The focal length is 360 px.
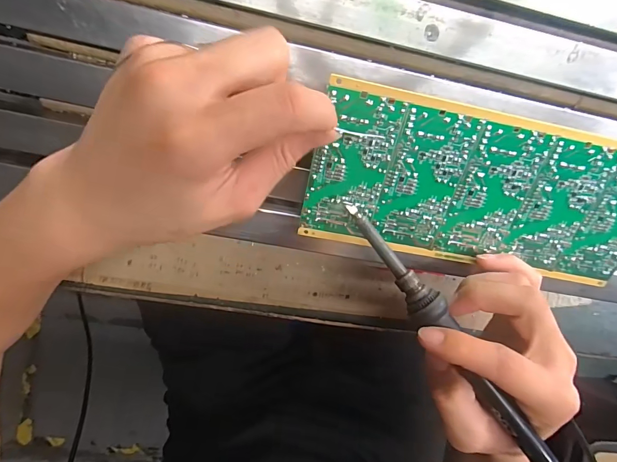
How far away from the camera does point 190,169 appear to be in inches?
5.26

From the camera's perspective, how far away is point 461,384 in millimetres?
198

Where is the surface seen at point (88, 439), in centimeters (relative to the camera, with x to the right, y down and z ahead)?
(-61.9, 58.7, 104.4)

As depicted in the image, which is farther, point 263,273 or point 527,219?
point 263,273

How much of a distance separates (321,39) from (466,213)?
134mm

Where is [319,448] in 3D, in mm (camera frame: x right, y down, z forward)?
(12, 249, 413)

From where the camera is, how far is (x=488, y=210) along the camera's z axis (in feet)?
0.72

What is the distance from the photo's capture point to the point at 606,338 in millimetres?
317

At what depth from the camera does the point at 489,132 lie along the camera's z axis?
0.642ft

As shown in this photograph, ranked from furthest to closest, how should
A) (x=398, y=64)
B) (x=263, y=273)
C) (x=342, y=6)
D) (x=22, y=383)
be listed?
(x=22, y=383) > (x=263, y=273) > (x=398, y=64) > (x=342, y=6)

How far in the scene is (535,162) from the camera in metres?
0.20

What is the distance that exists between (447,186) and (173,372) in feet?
1.36

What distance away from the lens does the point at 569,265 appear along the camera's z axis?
0.781 feet

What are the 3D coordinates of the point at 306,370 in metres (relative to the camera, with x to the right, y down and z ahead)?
(-0.003, 0.191, 0.498)

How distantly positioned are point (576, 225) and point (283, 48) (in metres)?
0.21

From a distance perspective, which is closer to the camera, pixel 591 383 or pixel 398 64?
pixel 398 64

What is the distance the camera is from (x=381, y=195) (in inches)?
8.51

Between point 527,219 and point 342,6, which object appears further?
point 527,219

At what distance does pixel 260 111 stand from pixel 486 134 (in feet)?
0.44

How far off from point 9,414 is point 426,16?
134.3cm

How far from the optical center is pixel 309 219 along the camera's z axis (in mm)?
225

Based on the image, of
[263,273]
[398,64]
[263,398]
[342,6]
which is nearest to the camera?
[342,6]

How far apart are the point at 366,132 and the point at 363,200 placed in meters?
0.04
